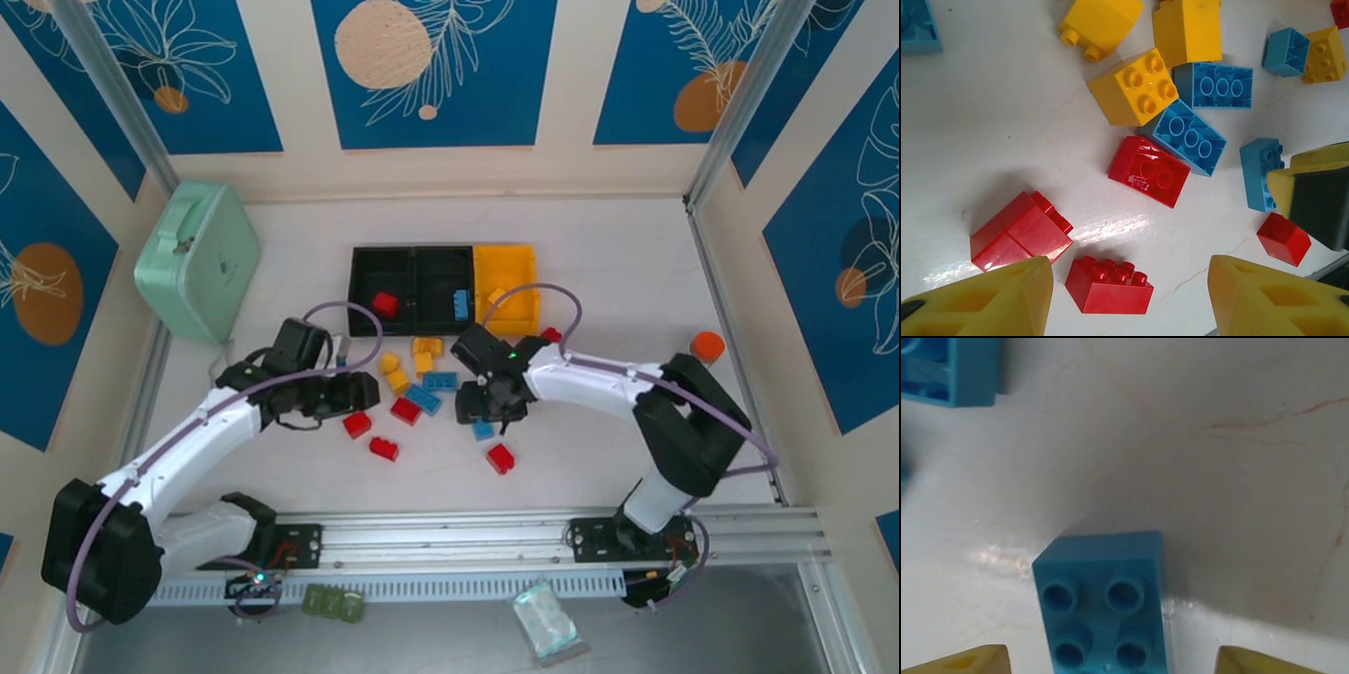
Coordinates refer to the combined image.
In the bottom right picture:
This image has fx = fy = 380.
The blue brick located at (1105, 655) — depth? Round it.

10 centimeters

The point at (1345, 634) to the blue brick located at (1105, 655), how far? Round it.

7 centimeters

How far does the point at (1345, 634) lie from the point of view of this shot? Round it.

11 centimeters

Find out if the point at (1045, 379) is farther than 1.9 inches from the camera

Yes

